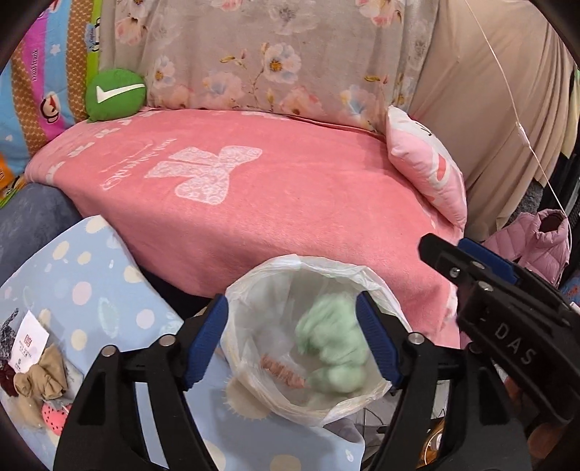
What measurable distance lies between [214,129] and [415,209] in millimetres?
650

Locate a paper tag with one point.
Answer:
[29,342]

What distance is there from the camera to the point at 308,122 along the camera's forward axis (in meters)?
0.850

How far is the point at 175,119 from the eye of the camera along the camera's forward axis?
72.0cm

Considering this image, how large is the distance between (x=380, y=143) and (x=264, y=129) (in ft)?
1.513

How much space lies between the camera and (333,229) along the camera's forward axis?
0.387 metres

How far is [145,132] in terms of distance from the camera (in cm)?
60.1

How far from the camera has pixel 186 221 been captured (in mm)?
360

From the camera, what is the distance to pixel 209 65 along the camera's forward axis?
0.693m

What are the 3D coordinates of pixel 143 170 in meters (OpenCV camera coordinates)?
(-0.344, -0.152, 0.423)

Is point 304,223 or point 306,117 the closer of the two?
point 304,223

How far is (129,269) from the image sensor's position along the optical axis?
0.293 m

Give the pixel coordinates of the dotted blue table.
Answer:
(91, 286)

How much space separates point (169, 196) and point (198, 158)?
6.54 inches

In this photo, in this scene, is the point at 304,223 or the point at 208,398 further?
the point at 304,223

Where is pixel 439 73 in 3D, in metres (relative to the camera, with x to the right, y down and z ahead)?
(0.542, -0.592, 0.510)

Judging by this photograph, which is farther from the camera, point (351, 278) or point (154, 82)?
point (154, 82)

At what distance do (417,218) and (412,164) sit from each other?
0.529 feet

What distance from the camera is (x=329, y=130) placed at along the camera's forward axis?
2.583 feet
